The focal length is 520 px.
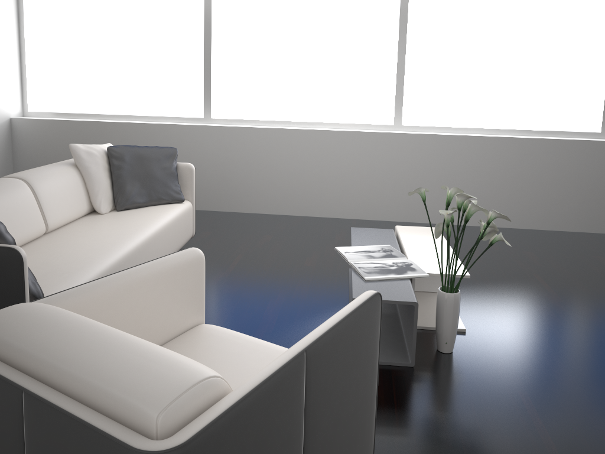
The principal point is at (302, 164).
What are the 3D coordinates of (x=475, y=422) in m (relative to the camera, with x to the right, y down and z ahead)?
(0.67, 1.00, 2.01)

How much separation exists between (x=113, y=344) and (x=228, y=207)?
4204 mm

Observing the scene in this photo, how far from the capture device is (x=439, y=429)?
196cm

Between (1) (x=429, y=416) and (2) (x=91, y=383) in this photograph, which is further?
(1) (x=429, y=416)

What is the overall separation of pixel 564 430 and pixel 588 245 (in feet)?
9.58

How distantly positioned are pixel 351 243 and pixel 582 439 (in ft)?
5.18

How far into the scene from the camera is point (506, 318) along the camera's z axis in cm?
296

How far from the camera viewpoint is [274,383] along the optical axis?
1093 mm

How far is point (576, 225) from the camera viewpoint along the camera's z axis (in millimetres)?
4899

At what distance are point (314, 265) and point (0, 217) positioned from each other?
2012 mm

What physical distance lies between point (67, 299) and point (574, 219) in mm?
4708

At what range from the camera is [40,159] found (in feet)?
17.9

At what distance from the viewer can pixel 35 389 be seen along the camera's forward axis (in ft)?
3.31

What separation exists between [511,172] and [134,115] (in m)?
3.83

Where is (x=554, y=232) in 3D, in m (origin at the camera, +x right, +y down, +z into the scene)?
(2.35, 0.64, 4.86)

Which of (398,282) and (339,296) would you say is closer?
(398,282)

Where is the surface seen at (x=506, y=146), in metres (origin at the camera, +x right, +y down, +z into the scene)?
(1.91, -0.17, 4.88)

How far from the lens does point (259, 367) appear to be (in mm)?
1635

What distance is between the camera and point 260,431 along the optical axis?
3.46ft

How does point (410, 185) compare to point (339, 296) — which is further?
point (410, 185)

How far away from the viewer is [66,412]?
0.94 m

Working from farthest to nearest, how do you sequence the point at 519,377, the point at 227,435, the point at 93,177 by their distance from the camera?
the point at 93,177
the point at 519,377
the point at 227,435

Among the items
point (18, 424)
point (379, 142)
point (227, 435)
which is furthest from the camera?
point (379, 142)
